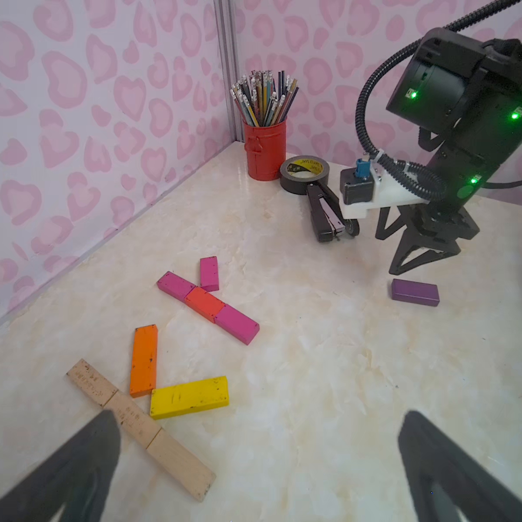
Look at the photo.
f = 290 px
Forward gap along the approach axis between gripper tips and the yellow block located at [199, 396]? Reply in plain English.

The along-axis distance from the fingertips to the yellow block located at [199, 396] works out to 177 millimetres.

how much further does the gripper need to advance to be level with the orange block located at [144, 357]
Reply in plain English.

The gripper's remaining advance to be level with the orange block located at [144, 357] is 225 millimetres.

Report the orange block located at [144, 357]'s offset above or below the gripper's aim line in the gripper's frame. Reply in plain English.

In the end effector's frame, the vertical correction needed to align with the orange block located at [144, 357] is 193 millimetres down.

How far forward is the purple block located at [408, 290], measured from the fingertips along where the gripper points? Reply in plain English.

In the gripper's forward direction, the gap from the tips to the purple block located at [408, 290] measures 294 millimetres.

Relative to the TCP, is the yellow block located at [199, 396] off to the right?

No.

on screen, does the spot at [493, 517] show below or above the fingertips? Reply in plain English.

The spot at [493, 517] appears below the fingertips in the photo.

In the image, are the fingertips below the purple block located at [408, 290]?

Yes.

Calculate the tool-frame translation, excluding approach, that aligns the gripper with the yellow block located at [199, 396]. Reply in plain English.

To line the gripper up with the yellow block located at [199, 396] in its own frame, it should move 70 millimetres left and 203 millimetres down.

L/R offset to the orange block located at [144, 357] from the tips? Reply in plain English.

Compared with the fingertips, the orange block located at [144, 357] sits off to the side by 150 millimetres left.

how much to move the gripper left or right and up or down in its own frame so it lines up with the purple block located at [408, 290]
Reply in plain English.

In the gripper frame, pointing the fingers straight at the purple block located at [408, 290] calls for a shift of 216 millimetres right and 140 millimetres down.

